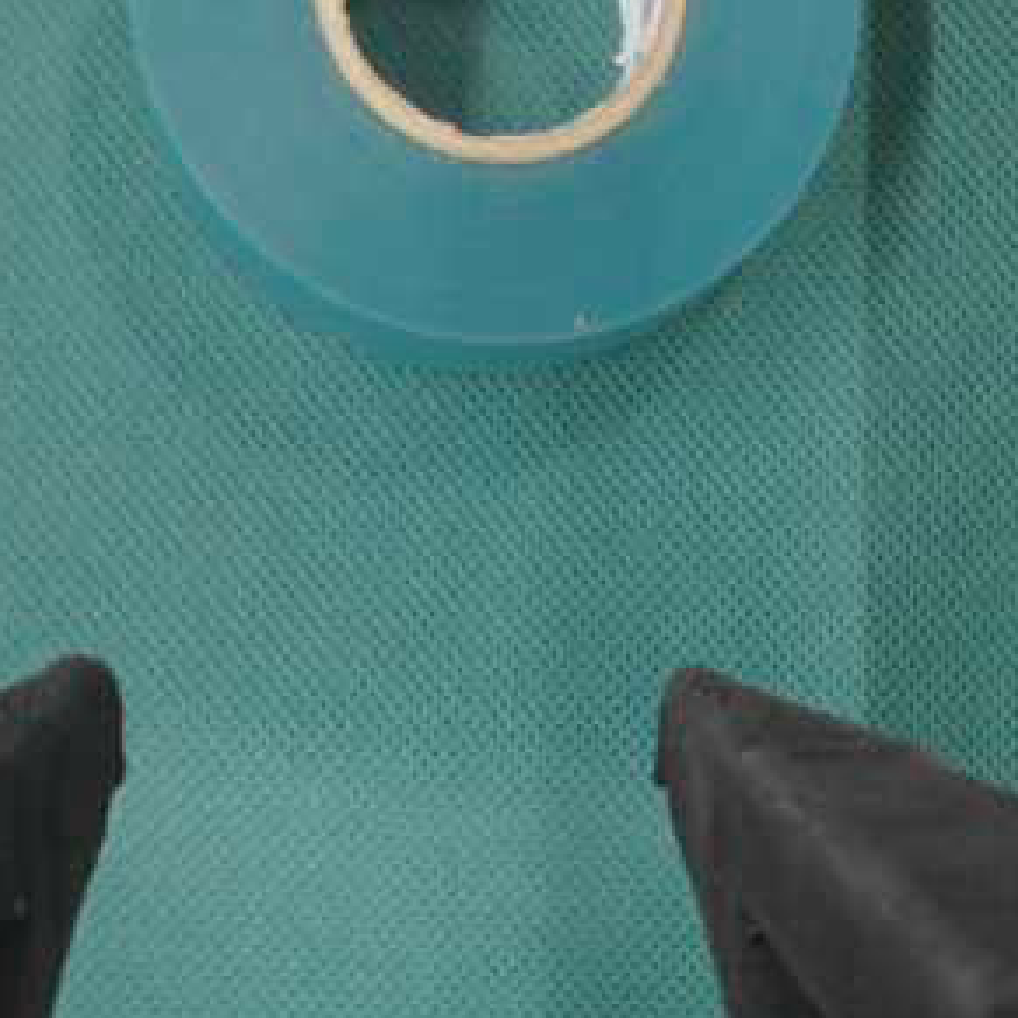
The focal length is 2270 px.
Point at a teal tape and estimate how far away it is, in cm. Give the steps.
Position in the image: (442, 260)
Endpoints: (141, 69), (851, 69)
Apparent size = 851 - 141 = 710 px
Real size ≈ 7.0 cm
Distance = focal length * real size / apparent size = 2270 * 7.0 / 710 = 22.4 cm
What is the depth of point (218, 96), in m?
0.217
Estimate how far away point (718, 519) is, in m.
0.238
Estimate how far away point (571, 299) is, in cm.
22.0
